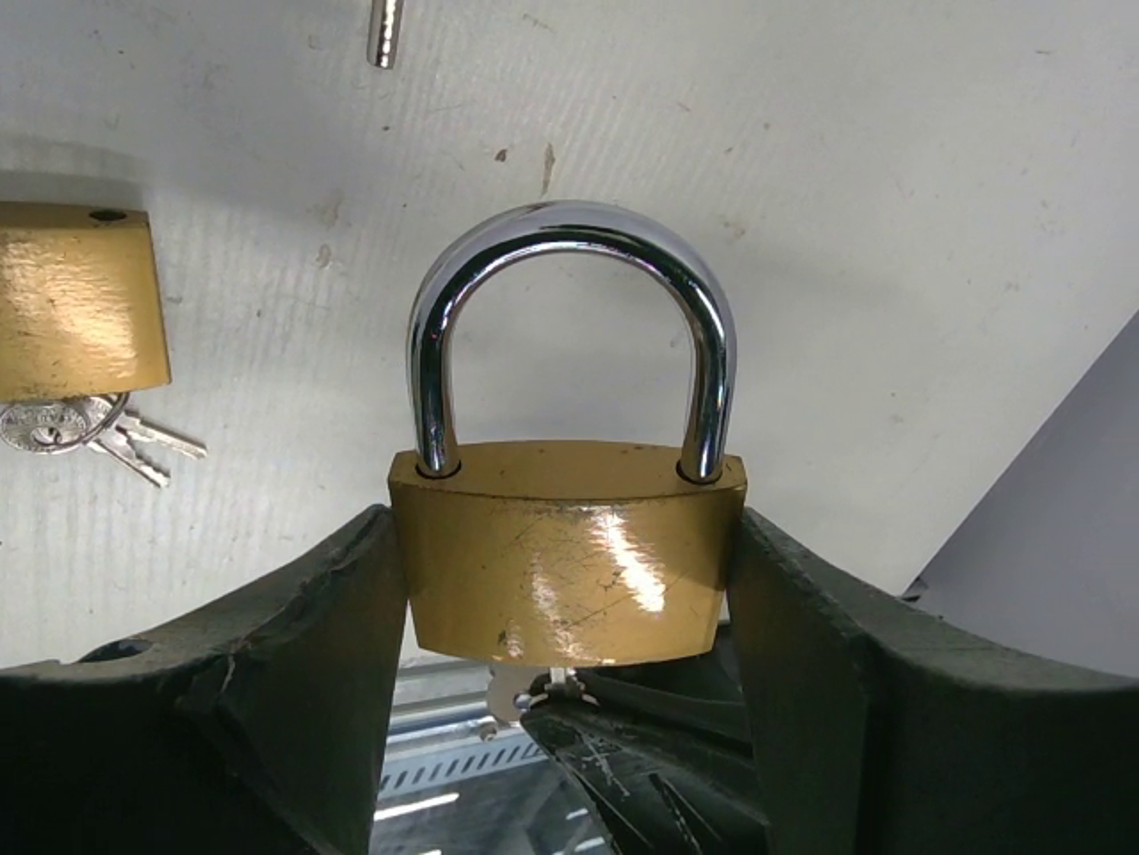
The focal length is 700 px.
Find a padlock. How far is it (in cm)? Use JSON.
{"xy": [563, 553], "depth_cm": 13.6}
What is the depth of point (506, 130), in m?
0.204
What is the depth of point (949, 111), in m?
0.284
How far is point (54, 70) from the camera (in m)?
0.150
